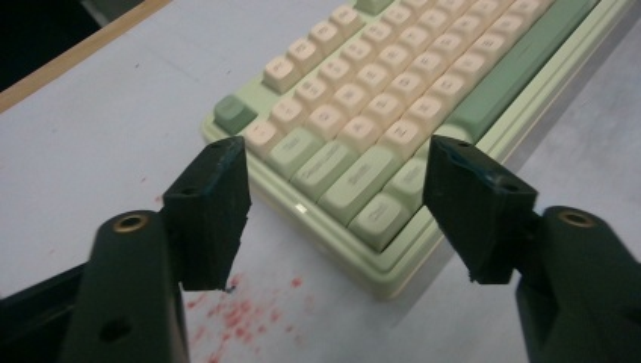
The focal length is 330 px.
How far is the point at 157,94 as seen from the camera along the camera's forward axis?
270 millimetres

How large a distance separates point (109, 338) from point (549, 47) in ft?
0.70

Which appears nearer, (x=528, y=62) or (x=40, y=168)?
(x=528, y=62)

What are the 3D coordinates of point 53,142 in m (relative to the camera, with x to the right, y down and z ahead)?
(-0.217, -0.032, 0.264)

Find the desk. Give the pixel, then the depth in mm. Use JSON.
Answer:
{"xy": [91, 152], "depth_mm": 247}

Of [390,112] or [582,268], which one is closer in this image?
[582,268]

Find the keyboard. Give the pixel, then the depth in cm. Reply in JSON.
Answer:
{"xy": [393, 129], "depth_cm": 15.8}

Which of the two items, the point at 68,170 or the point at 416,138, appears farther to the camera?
the point at 68,170

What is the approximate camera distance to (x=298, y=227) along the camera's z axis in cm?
16.7

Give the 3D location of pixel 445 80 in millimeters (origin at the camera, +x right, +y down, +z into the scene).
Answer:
(64, -52, 168)

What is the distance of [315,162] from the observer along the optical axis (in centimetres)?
15.6

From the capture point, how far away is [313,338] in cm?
14.3

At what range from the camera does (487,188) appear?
79 mm

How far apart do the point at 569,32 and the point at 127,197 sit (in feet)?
0.92

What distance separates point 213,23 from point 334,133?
0.22 m

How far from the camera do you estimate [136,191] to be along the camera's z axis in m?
0.21

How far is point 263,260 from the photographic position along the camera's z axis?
0.17 meters

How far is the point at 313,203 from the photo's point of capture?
15.2 centimetres

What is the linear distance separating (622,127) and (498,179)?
0.14 m
